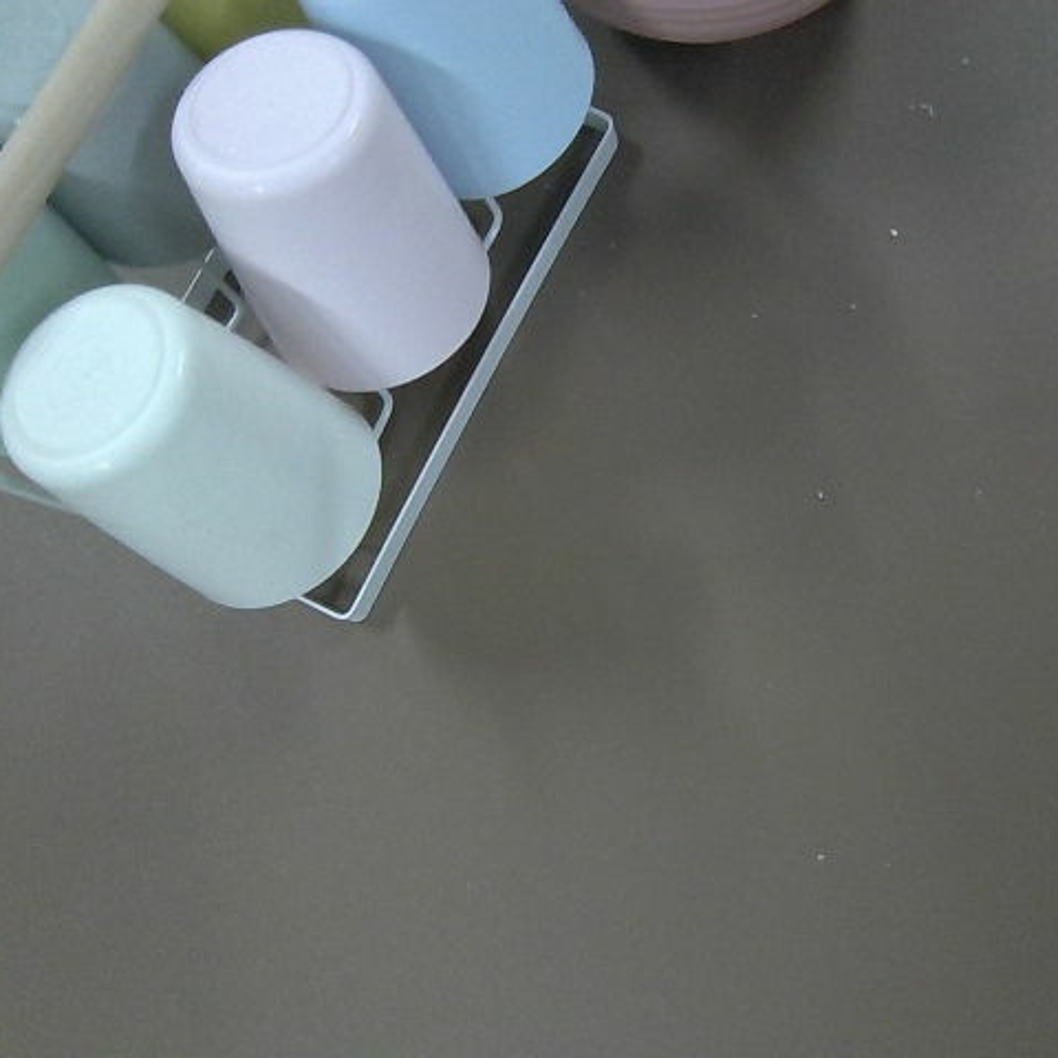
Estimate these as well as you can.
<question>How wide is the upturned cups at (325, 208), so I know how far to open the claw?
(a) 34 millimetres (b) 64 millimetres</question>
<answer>(b)</answer>
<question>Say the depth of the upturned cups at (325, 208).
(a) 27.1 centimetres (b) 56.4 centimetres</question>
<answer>(a)</answer>
